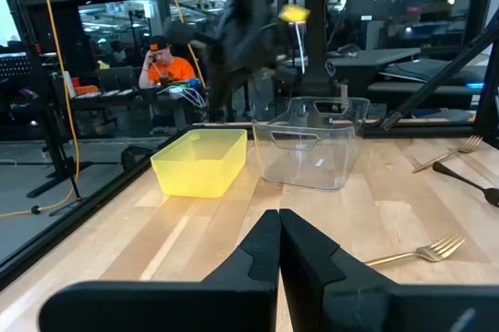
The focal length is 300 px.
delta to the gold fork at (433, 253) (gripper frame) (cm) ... right 19.7, down 14.7, forward 18.5
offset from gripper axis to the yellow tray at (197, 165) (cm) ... left 9.1, down 9.9
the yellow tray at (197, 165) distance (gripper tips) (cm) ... 37.0
